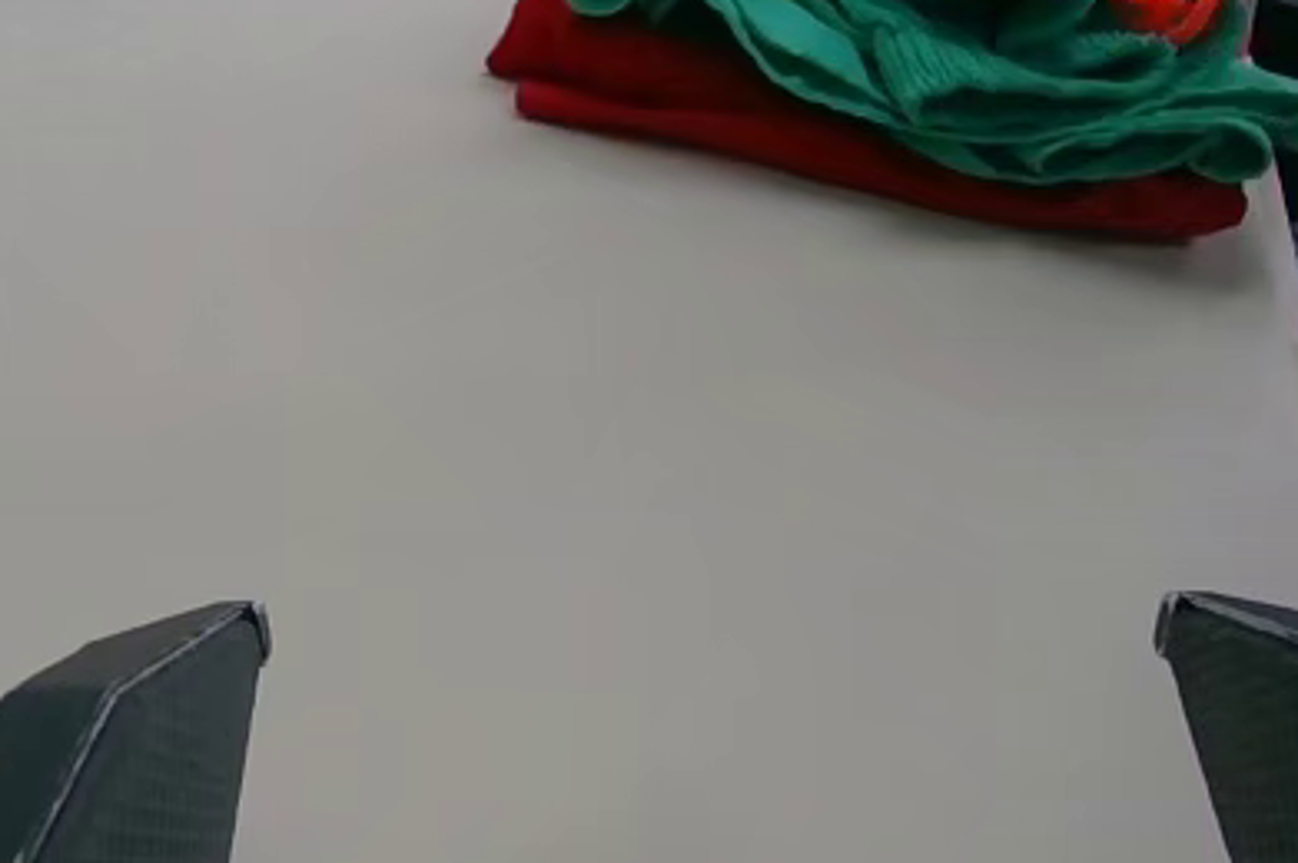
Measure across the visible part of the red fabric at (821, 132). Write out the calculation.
True span ≈ 20.6 cm
Edge pixels: (506, 27), (1139, 238)
Span in pixels = √((1139 − 506)² + (238 − 27)²) = 667 px
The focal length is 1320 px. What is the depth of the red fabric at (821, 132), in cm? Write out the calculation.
Depth = focal length × true span / span in pixels = 1320 × 20.6 / 667 = 40.8 cm
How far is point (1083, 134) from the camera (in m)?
0.360
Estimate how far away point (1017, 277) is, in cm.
36.2
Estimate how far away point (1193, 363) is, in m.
0.338
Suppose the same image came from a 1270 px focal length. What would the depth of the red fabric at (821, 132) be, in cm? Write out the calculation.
Depth = focal length × true span / span in pixels = 1270 × 20.6 / 667 = 39.2 cm
